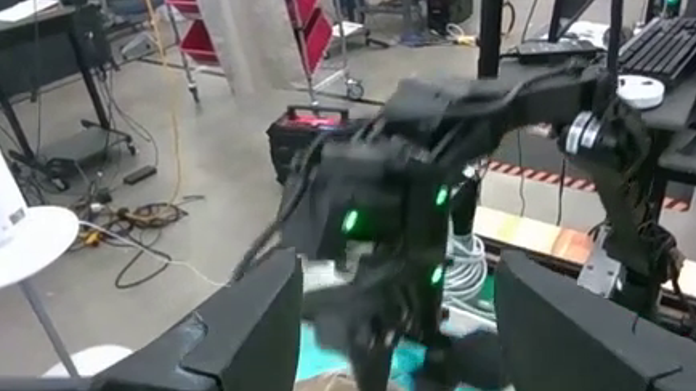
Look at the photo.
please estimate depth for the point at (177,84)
around 4.60 m

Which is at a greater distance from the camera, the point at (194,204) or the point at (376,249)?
the point at (194,204)

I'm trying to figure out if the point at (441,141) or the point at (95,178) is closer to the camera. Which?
the point at (441,141)

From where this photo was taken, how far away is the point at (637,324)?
around 0.07 m

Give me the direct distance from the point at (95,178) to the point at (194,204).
around 0.81 m

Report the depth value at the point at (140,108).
around 4.10 m

